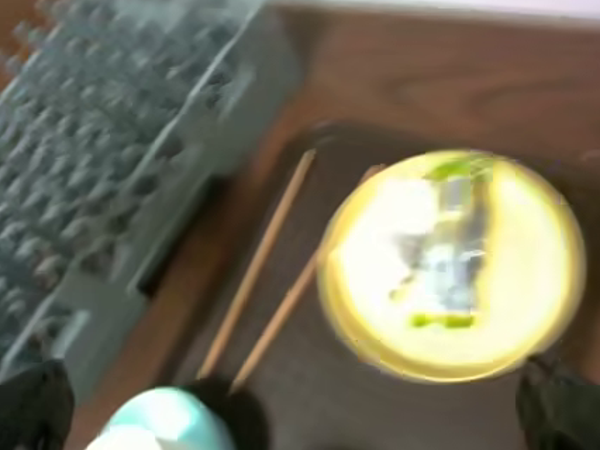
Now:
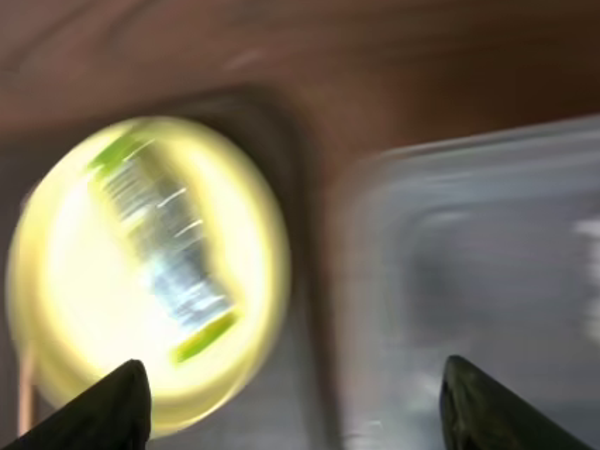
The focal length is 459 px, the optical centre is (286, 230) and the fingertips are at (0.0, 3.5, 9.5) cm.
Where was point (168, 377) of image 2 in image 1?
[396, 332]
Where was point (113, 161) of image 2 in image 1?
[455, 171]
